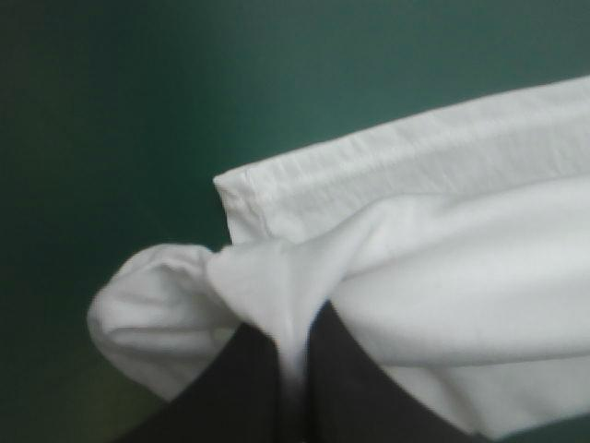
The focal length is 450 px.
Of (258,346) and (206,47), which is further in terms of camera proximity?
(206,47)

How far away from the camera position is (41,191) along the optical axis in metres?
0.23

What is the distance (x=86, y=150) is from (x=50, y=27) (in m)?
0.07

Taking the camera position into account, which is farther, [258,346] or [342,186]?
[342,186]

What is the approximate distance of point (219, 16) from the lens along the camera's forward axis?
0.23m

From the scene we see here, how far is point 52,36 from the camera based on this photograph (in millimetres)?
237

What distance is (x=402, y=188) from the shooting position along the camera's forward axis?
21.6 centimetres

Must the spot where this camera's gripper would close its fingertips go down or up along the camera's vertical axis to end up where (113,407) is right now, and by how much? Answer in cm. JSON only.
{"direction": "down", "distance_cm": 6.5}

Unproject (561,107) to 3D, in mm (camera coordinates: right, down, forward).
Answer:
(127, -43, 217)

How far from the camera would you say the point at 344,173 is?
217 millimetres

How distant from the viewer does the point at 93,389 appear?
0.701 ft

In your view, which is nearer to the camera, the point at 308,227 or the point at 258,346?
the point at 258,346

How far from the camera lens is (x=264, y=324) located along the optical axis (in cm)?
9.4

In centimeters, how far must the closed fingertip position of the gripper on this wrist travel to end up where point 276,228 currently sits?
9.6

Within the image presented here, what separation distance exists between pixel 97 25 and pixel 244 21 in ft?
0.25

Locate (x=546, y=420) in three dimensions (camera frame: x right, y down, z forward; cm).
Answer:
(10.7, 9.3, 19.3)

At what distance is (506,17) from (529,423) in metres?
0.19

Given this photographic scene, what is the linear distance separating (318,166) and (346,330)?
0.434 ft

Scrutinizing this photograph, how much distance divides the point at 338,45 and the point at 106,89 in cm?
11.9

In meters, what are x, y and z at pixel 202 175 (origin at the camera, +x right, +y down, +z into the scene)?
(-0.044, -0.011, 0.224)

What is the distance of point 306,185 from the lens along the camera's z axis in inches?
8.51

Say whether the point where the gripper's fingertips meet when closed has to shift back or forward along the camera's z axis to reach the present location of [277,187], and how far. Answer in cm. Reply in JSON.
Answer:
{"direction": "forward", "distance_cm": 9.6}

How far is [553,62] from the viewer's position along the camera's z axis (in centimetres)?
22.5

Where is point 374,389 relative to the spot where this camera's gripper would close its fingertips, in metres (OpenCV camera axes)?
(0.012, -0.002, -0.048)

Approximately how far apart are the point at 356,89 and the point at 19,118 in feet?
0.56
